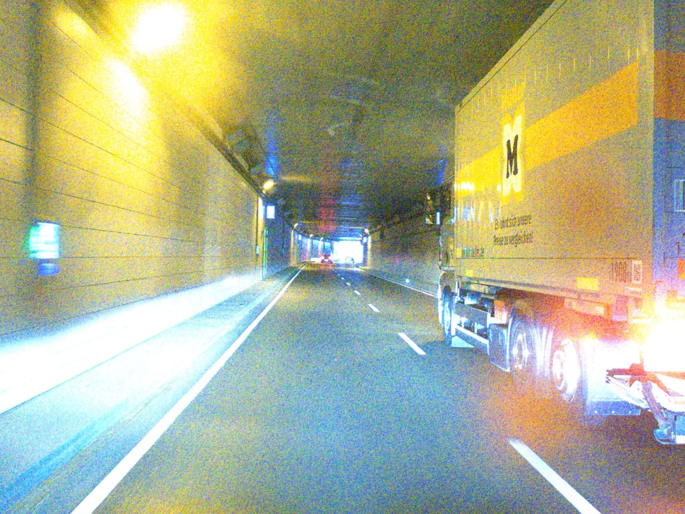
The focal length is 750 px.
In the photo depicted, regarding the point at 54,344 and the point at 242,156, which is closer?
the point at 54,344

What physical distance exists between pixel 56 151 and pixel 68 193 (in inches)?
18.6

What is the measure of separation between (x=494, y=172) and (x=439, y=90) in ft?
17.5

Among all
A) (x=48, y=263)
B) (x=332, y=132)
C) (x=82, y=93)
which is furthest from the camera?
(x=332, y=132)

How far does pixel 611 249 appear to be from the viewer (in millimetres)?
5984

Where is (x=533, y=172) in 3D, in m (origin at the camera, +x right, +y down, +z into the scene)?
(2.07, -0.87, 8.15)

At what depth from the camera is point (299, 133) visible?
67.4 ft

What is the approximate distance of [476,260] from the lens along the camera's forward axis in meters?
11.1

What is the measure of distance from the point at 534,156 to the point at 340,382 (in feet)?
11.5

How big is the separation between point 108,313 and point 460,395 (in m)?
4.28

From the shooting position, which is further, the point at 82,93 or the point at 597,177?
the point at 82,93

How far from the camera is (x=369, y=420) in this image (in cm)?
714

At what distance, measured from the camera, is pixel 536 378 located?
8276mm

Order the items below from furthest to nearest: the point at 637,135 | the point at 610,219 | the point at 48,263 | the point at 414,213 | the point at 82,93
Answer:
1. the point at 414,213
2. the point at 82,93
3. the point at 48,263
4. the point at 610,219
5. the point at 637,135

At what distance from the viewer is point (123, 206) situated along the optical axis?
379 inches

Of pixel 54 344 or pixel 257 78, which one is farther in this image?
pixel 257 78

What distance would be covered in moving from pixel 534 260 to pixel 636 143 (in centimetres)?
269

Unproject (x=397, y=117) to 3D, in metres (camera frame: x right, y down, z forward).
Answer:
(1.28, -3.14, 17.74)

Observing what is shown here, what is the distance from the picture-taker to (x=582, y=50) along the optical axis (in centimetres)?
667

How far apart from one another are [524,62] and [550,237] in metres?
2.17

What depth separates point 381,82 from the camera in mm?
14251

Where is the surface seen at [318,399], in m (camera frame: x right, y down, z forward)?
(-0.26, 1.48, 8.21)

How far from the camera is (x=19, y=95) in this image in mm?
6213
